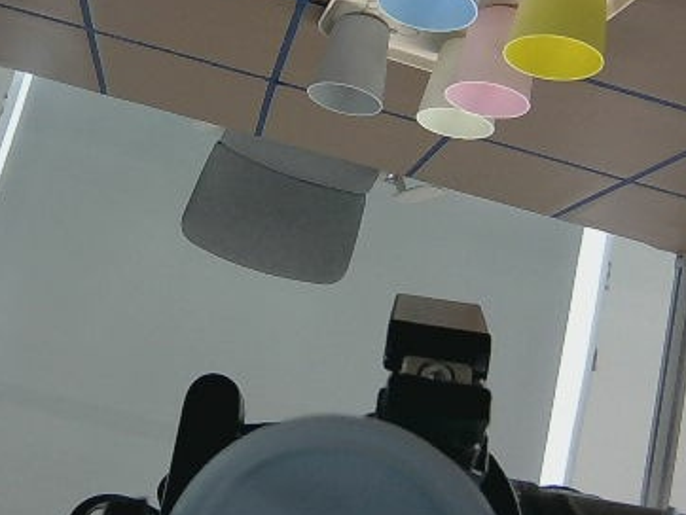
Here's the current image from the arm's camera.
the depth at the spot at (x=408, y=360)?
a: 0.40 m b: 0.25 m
b
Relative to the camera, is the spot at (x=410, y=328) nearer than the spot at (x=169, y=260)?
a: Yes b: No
a
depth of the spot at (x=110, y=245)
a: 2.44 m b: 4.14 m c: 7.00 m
a
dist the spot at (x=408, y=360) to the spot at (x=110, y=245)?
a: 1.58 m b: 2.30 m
b
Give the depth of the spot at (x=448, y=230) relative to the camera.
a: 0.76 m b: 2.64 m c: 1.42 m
b
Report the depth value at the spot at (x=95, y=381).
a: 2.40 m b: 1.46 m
a
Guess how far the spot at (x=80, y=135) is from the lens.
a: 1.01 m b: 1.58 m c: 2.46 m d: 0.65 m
c
